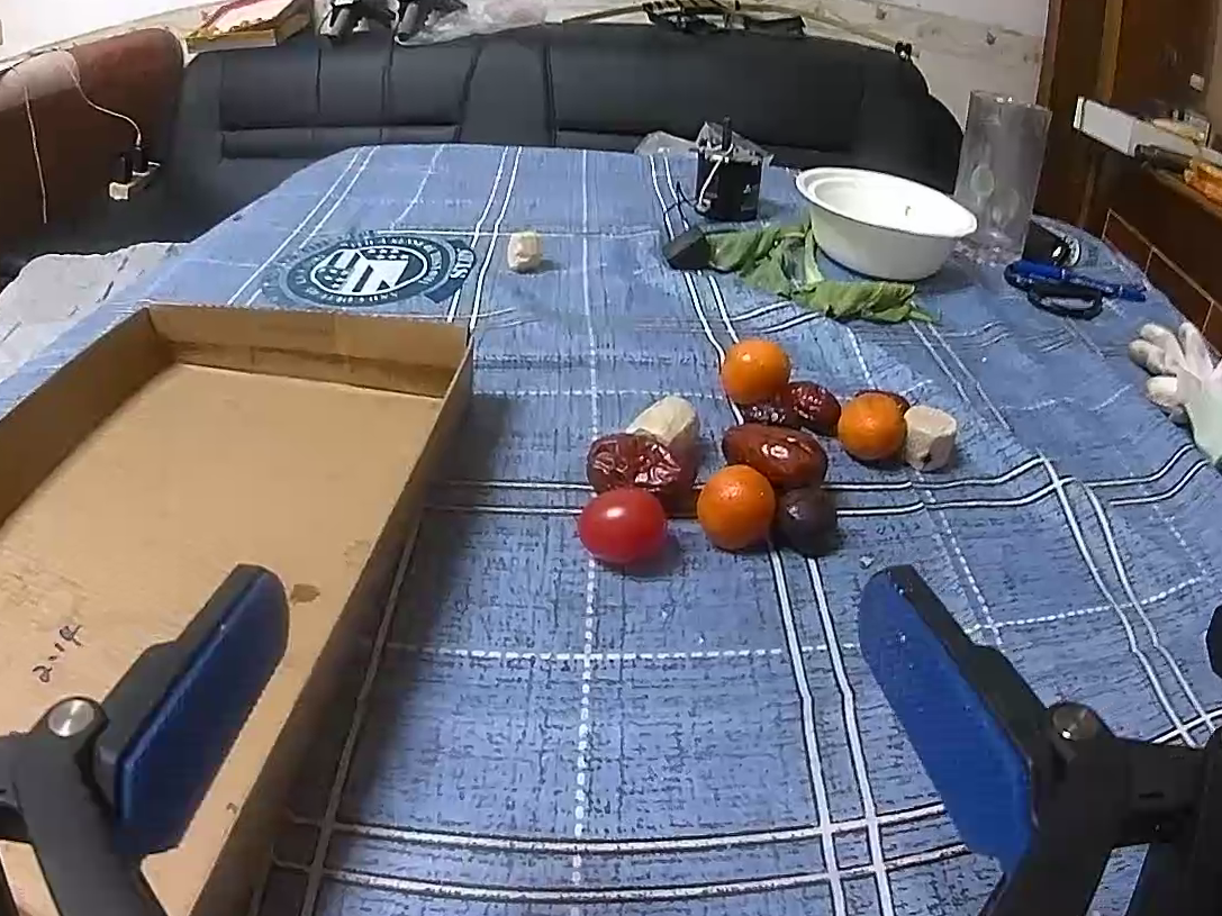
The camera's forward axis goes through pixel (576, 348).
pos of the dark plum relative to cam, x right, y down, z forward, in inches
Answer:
(3.5, 2.2, 9.7)
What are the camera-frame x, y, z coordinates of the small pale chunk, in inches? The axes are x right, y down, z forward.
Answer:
(-1.2, -3.1, 18.0)
